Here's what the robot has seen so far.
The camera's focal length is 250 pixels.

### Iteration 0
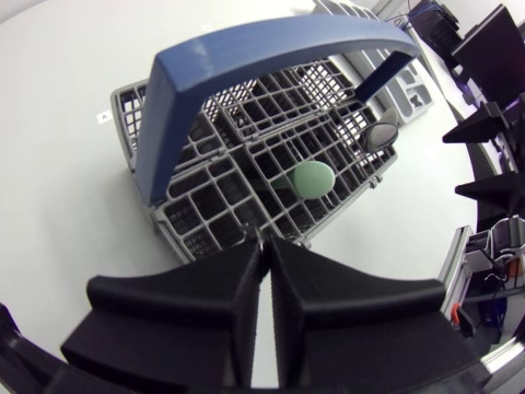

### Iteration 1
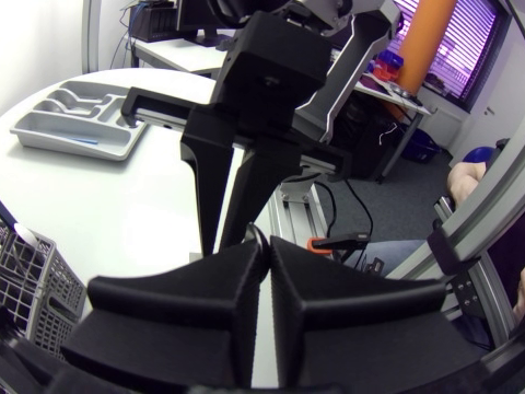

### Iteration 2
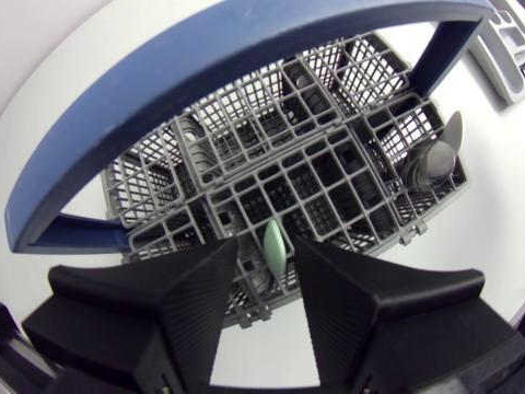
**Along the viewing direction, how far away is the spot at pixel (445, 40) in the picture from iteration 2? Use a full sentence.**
In camera coordinates, the spot at pixel (445, 40) in the picture from iteration 2 has a depth of 7.7 centimetres.

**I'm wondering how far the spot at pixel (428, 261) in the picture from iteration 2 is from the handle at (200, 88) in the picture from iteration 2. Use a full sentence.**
The handle at (200, 88) in the picture from iteration 2 and the spot at pixel (428, 261) in the picture from iteration 2 sit about 28.4 centimetres from each other.

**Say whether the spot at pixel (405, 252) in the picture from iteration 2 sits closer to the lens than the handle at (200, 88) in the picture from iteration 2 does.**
no

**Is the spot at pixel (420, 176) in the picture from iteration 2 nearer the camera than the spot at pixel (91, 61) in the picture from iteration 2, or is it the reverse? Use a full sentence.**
For the spot at pixel (420, 176) in the picture from iteration 2 versus the spot at pixel (91, 61) in the picture from iteration 2, closer to the camera is the spot at pixel (420, 176) in the picture from iteration 2.

